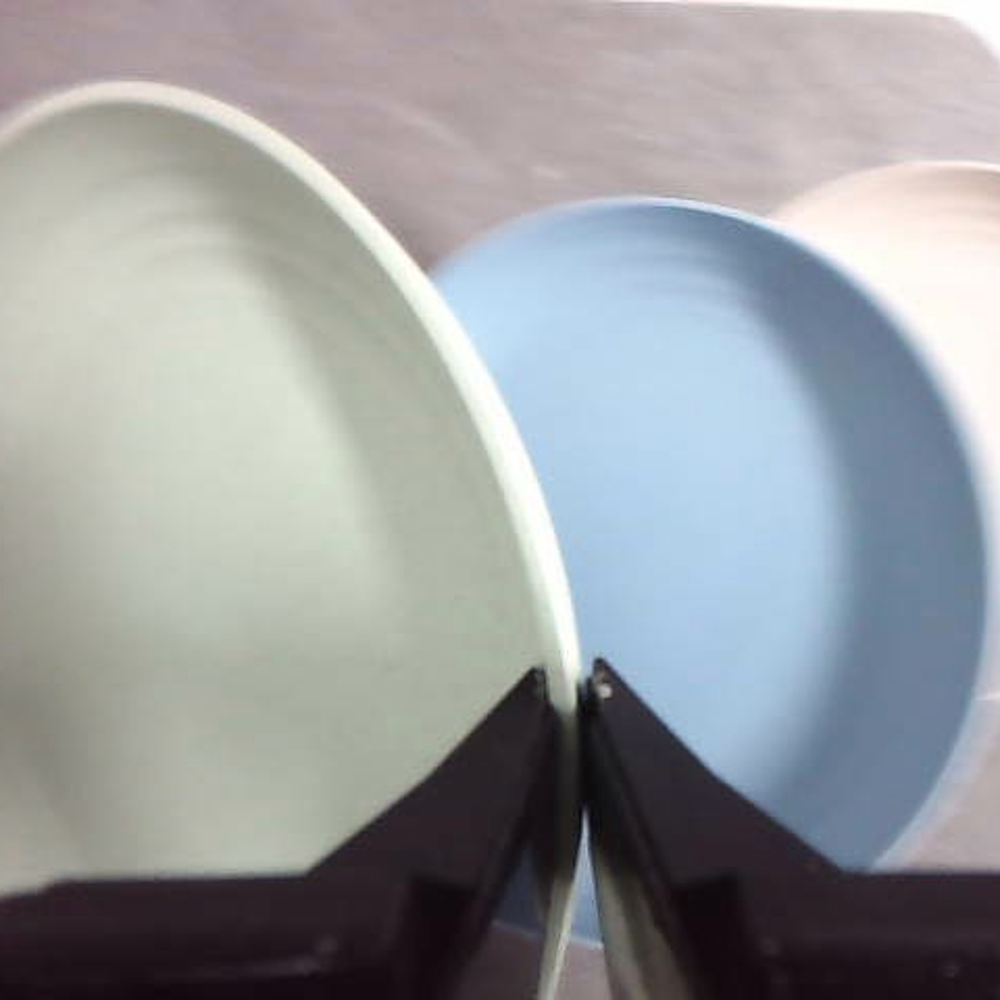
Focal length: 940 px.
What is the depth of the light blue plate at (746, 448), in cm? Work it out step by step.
Actual size ≈ 17.5 cm
Opposite edges: (636, 200), (892, 847)
Size in pixels = √((892 - 636)² + (847 - 200)²) = 696 px
Depth = focal length · actual size / size in pixels = 940 · 17.5 / 696 = 23.6 cm
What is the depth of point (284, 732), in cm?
17.2
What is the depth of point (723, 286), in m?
0.256
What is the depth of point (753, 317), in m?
0.253
